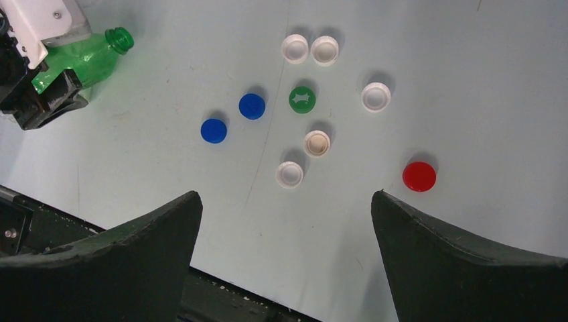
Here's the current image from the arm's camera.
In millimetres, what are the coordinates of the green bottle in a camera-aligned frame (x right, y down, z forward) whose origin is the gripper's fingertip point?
(-241, -146, 201)

